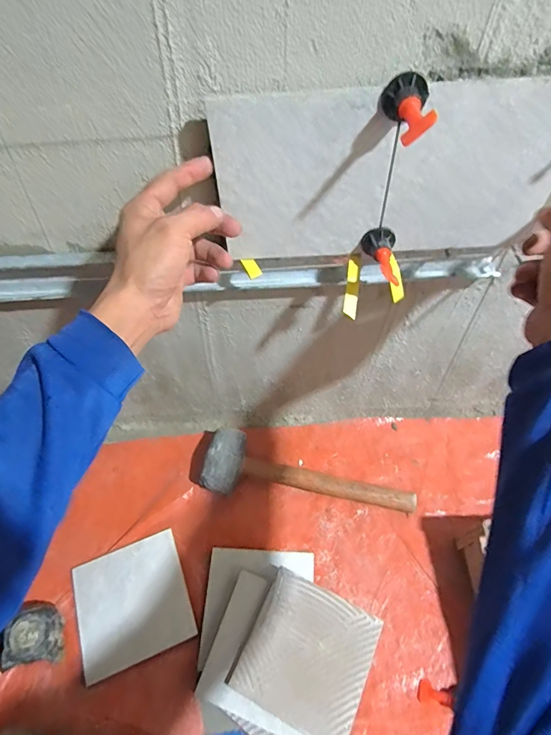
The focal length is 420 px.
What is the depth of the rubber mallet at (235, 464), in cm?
65.6
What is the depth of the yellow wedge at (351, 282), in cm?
42.7
